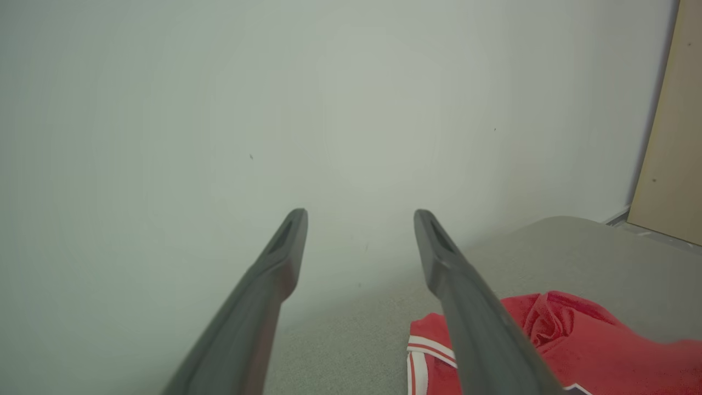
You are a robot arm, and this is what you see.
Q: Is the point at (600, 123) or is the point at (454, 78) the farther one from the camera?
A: point at (600, 123)
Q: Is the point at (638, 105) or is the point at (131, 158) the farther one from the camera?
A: point at (638, 105)
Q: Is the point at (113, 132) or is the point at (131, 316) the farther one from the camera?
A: point at (131, 316)
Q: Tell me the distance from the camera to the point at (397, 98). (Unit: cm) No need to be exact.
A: 53
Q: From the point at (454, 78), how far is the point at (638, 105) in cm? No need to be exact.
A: 94
